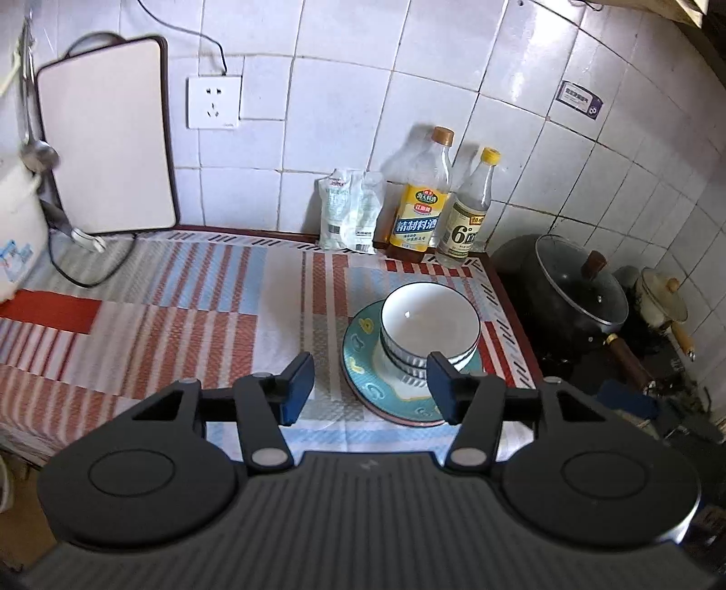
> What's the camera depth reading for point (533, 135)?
about 55.5 centimeters
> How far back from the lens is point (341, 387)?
about 41.3 centimeters
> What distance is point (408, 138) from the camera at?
about 54.3 centimeters
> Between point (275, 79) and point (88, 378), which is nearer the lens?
point (88, 378)
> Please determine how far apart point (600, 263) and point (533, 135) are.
about 27.6 centimeters
